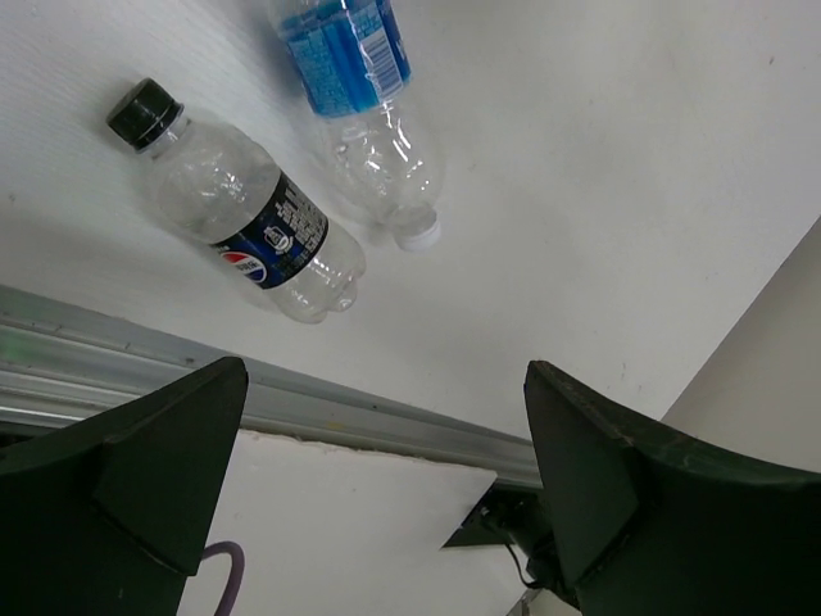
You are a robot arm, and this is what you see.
| distance camera to the dark-labelled bottle @ column 237, row 205 | 25.0 centimeters |
| distance between the black cap @ column 143, row 113 and the blue-labelled bottle @ column 359, row 90 | 10.0 centimeters |
| longest side of the dark-labelled bottle @ column 237, row 205 | 15.5 centimeters |
| viewer distance to the aluminium rail | 41.4 centimeters |
| the blue-labelled bottle @ column 359, row 90 distance from viewpoint | 24.5 centimeters |
| the dark-labelled bottle @ column 237, row 205 grasp width | 5.8 centimeters |
